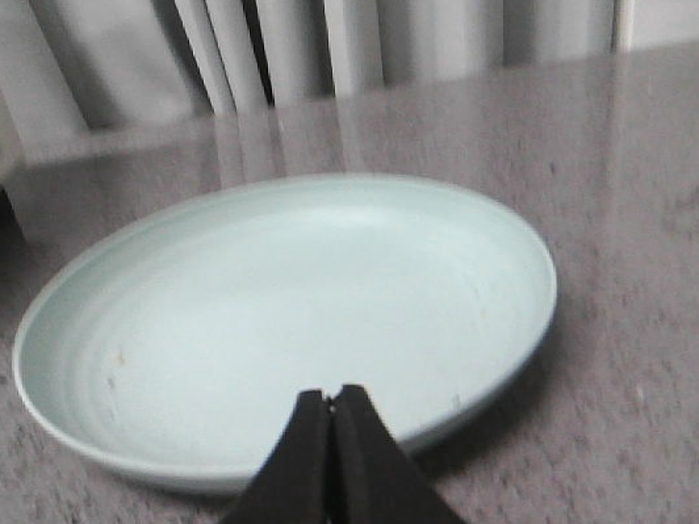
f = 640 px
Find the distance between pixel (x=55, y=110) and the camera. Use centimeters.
It's about 57.4 cm away.
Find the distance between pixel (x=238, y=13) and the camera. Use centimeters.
It's about 55.2 cm away.
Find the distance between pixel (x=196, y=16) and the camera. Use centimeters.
It's about 54.4 cm away.
